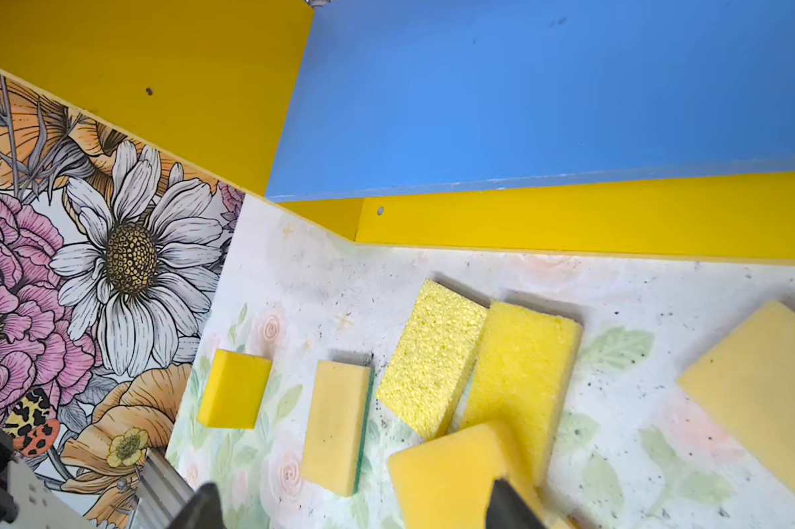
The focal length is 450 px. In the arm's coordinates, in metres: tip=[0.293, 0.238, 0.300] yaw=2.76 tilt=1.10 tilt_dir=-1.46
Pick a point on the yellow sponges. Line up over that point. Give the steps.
Yellow sponges: pixel (446, 485)
Where the gripper would land: (655, 480)
Gap right in the picture ≈ -0.133 m
Gap up in the picture ≈ -0.003 m
Picture right, in the arm's axes = (cos(yaw), sin(yaw)) = (cos(2.76), sin(2.76)) = (-0.928, 0.372)
Picture up, in the arm's axes = (-sin(yaw), cos(yaw)) = (-0.372, -0.928)
Move = gap right × picture right + gap up × picture up = -0.133 × (-0.928, 0.372) + (-0.003) × (-0.372, -0.928) = (0.125, -0.047) m
Target = tip + move = (0.293, 0.238) + (0.125, -0.047) = (0.418, 0.191) m
Length of the move = √(0.125² + (-0.047)²) = 0.134 m
Lined up before moving (within 0.02 m)? 0.134 ≥ 0.02, so no
